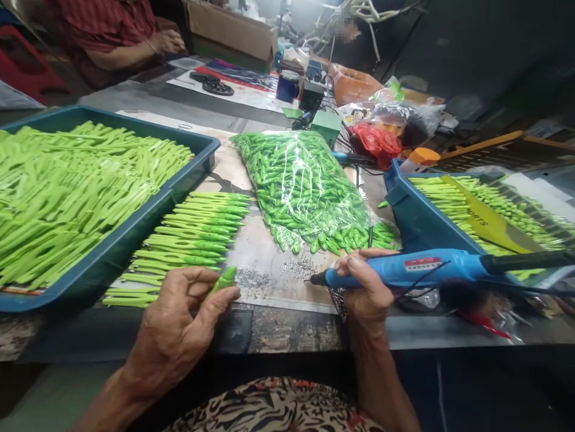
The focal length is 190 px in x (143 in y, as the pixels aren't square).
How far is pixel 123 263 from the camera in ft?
0.922

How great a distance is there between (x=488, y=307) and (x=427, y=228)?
8.59 inches

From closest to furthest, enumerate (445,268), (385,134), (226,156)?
(445,268) → (226,156) → (385,134)

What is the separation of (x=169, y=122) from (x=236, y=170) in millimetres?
299

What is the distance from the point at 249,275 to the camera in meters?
0.311

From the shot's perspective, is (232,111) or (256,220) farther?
(232,111)

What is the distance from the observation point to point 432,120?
68.1 cm

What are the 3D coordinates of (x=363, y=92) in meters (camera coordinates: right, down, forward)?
(0.555, -1.184, 1.319)

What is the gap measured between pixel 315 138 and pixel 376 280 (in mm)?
481

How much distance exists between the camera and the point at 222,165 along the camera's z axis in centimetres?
49.1

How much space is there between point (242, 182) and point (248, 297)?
1.067 ft

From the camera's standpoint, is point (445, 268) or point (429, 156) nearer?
point (445, 268)

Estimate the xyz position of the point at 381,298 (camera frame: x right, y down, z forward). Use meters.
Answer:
(0.089, 0.104, 0.170)

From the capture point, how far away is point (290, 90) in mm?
838

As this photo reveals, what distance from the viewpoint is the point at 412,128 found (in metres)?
0.690

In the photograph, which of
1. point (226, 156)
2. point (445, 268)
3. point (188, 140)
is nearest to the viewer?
point (445, 268)

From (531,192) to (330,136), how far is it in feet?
1.932

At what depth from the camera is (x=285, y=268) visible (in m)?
0.330

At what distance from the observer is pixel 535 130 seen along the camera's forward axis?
2734mm

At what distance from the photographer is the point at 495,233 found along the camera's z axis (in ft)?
1.013

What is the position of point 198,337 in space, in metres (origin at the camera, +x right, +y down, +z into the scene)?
(-0.067, 0.123, 0.149)

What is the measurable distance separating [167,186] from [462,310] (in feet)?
1.940

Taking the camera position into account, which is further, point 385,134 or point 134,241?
point 385,134
